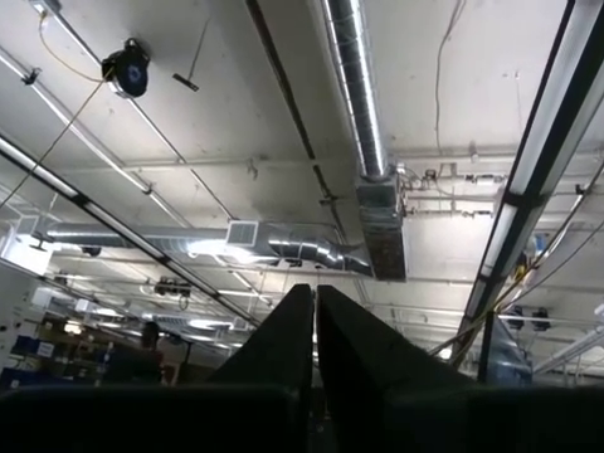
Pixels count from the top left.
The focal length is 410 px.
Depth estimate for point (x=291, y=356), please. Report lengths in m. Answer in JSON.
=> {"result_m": 0.07}
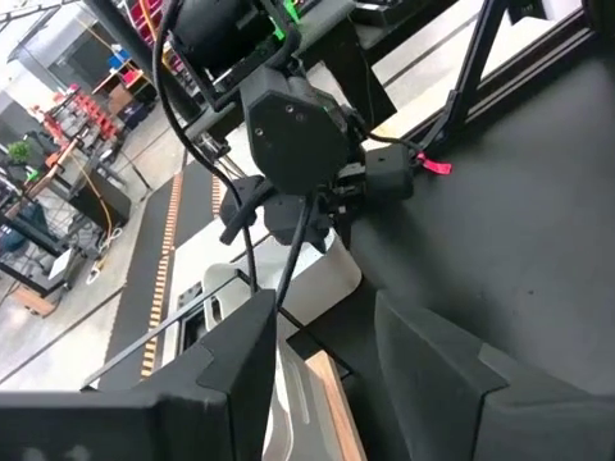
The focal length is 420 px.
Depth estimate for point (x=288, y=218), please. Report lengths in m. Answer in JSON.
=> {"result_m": 0.35}
